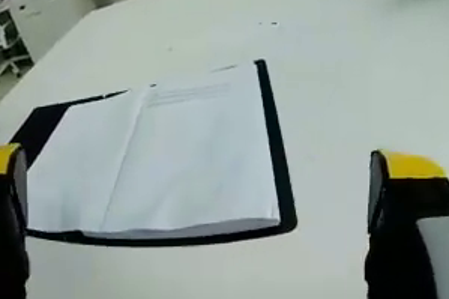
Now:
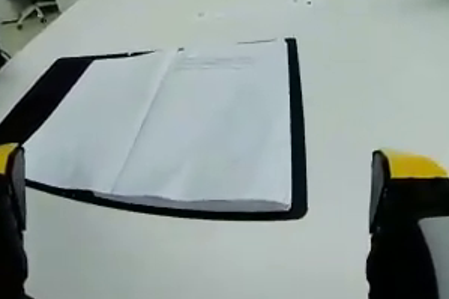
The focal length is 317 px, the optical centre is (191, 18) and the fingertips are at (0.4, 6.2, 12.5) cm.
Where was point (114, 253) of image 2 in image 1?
[111, 288]
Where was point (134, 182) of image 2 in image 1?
[121, 218]
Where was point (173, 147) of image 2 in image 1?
[156, 180]
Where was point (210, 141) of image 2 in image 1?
[192, 170]
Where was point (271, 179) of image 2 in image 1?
[257, 198]
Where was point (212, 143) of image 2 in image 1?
[194, 171]
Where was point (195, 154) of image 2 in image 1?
[178, 183]
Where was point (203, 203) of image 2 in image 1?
[192, 229]
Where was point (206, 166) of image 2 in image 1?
[191, 193]
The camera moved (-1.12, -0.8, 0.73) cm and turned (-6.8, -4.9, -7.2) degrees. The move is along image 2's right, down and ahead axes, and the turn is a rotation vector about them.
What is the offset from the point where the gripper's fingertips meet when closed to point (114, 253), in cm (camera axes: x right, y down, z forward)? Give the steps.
Same point in image 1: (111, 288)
Lens distortion: too large to triangulate
Depth ≈ 23.8 cm
Right of the camera ≈ -7.4 cm
Down from the camera ≈ 22.6 cm
Offset = (right, down, depth) - fingertips = (-7.4, 22.6, 23.8) - (0.4, 6.2, 12.5) = (-7.8, 16.4, 11.3) cm
Between the fingers? no
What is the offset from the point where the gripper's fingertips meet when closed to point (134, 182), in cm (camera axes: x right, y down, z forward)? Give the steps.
Same point in image 1: (121, 218)
Lens distortion: too large to triangulate
Depth ≈ 30.7 cm
Right of the camera ≈ -6.2 cm
Down from the camera ≈ 17.8 cm
Offset = (right, down, depth) - fingertips = (-6.2, 17.8, 30.7) - (0.4, 6.2, 12.5) = (-6.6, 11.6, 18.2) cm
Between the fingers? no
